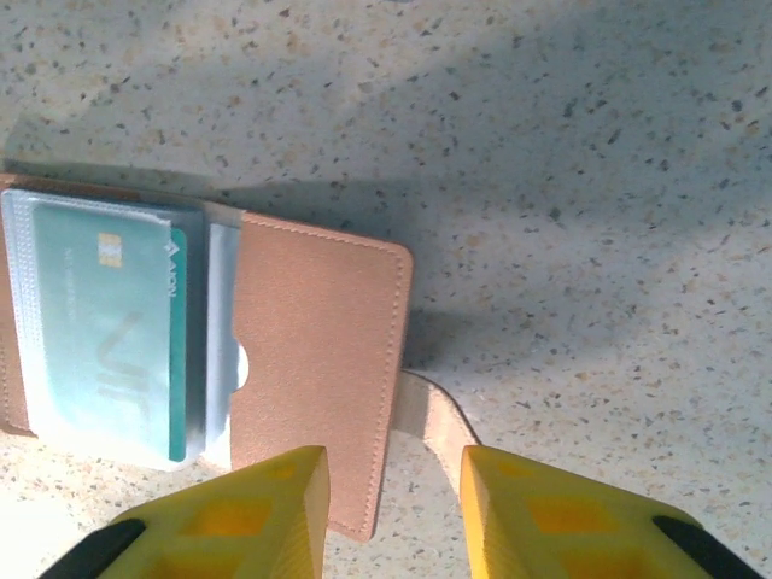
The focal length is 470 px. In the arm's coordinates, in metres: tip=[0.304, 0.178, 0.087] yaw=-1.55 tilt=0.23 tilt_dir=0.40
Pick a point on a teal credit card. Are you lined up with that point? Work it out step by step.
Teal credit card: at (115, 351)
Going straight down, the gripper lands at: (408, 367)
Gap right in the picture ≈ -0.104 m
Gap up in the picture ≈ -0.002 m
Picture right, in the arm's axes = (cos(yaw), sin(yaw)) = (cos(-1.55), sin(-1.55)) = (0.021, -1.000)
Picture up, in the arm's axes = (-sin(yaw), cos(yaw)) = (1.000, 0.021)
Move = gap right * picture right + gap up * picture up = -0.104 * (0.021, -1.000) + (-0.002) * (1.000, 0.021) = (-0.004, 0.104) m
New position = tip + move = (0.304, 0.178) + (-0.004, 0.104) = (0.300, 0.282) m
Length of the move = sqrt((-0.004)^2 + 0.104^2) = 0.104 m
Lined up (within 0.02 m)? 0.104 >= 0.02, so no
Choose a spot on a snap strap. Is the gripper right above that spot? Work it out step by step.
Snap strap: at (427, 416)
Going straight down, the gripper lands at: (408, 367)
Gap right in the picture ≈ 0.006 m
Gap up in the picture ≈ -0.020 m
Picture right, in the arm's axes = (cos(yaw), sin(yaw)) = (cos(-1.55), sin(-1.55)) = (0.021, -1.000)
Picture up, in the arm's axes = (-sin(yaw), cos(yaw)) = (1.000, 0.021)
Move = gap right * picture right + gap up * picture up = 0.006 * (0.021, -1.000) + (-0.020) * (1.000, 0.021) = (-0.020, -0.006) m
New position = tip + move = (0.304, 0.178) + (-0.020, -0.006) = (0.284, 0.172) m
Length of the move = sqrt((-0.020)^2 + (-0.006)^2) = 0.021 m
Lined up (within 0.02 m)? 0.021 >= 0.02, so no
